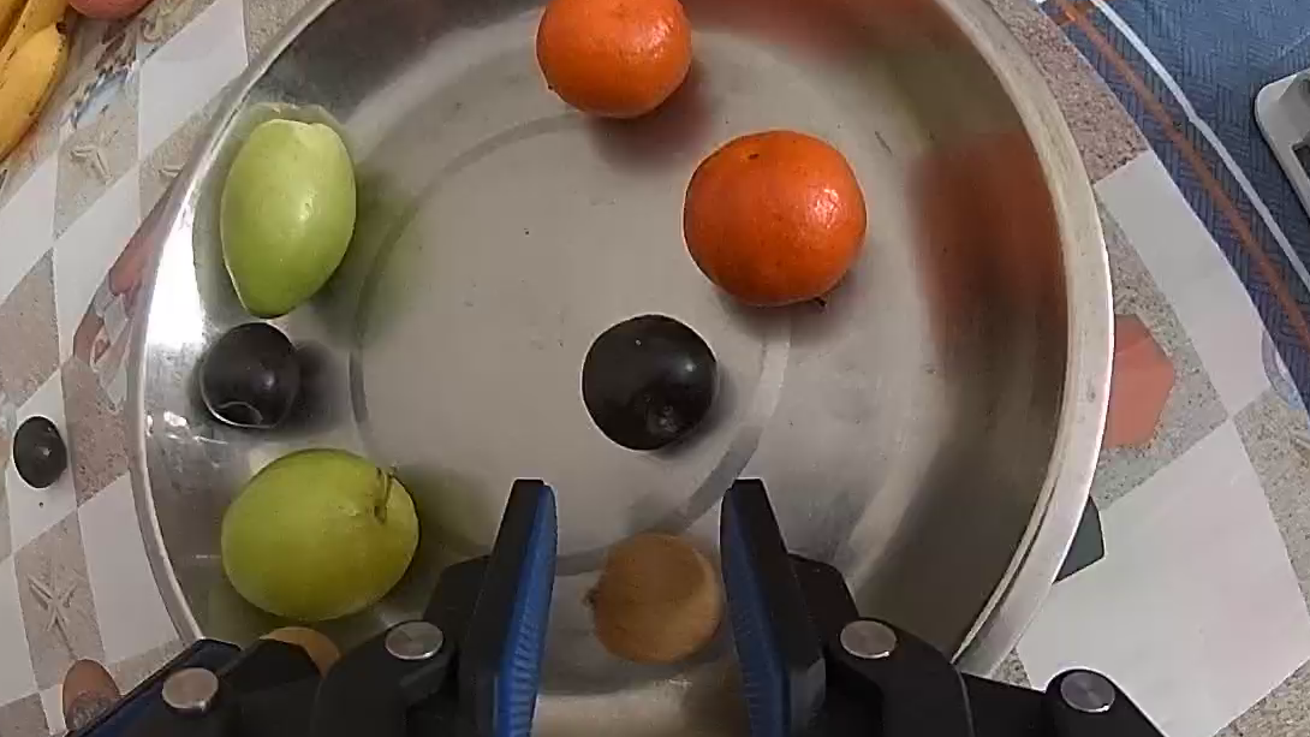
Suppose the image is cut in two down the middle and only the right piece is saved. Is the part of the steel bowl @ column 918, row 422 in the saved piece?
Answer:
yes
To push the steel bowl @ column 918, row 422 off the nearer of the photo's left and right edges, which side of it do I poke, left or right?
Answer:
left
